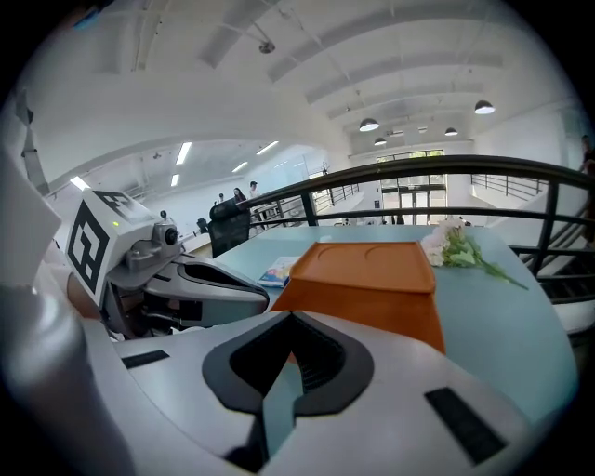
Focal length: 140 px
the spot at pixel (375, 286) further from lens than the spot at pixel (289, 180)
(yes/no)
no

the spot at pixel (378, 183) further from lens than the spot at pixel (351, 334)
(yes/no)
yes

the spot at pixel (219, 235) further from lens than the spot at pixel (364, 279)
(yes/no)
yes

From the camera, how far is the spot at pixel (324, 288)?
9.7 inches, roughly.

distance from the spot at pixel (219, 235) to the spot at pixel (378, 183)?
I get 230.9 inches.

